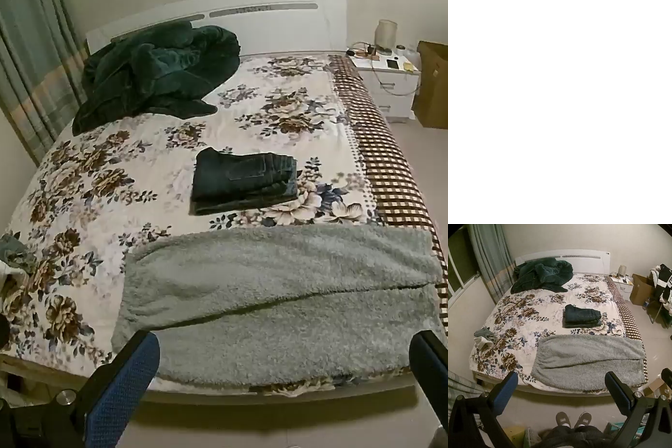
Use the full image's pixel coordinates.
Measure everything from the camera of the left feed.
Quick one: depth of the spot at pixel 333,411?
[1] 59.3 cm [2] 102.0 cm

[2]

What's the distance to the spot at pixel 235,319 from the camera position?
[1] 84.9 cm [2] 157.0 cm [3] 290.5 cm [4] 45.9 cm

[1]

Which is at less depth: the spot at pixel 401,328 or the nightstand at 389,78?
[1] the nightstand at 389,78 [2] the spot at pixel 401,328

[2]

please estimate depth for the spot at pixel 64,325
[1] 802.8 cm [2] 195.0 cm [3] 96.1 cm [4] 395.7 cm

[3]

